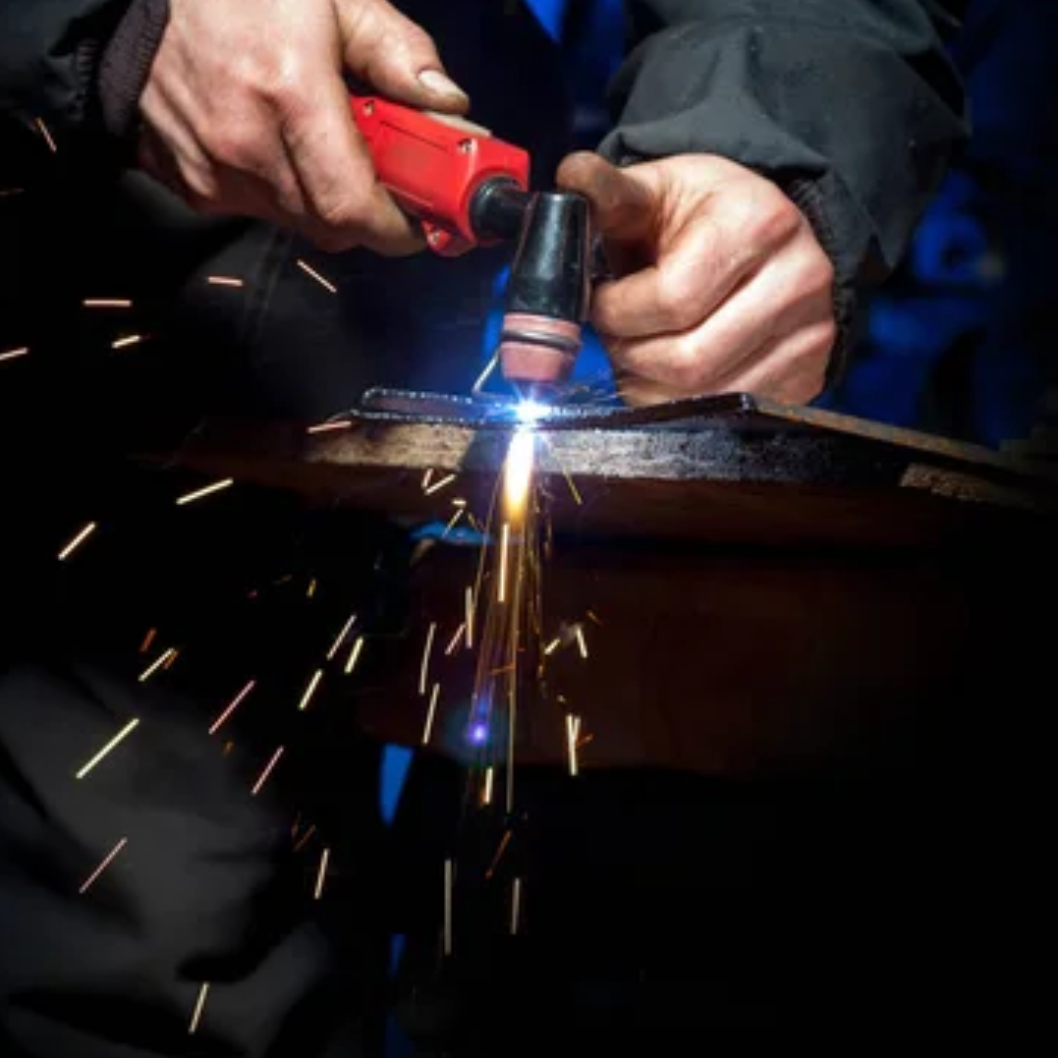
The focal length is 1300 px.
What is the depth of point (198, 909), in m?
0.680
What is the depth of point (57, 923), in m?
0.670
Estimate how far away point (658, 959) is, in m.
0.757
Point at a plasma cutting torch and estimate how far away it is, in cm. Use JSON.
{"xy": [484, 216], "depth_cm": 53.6}
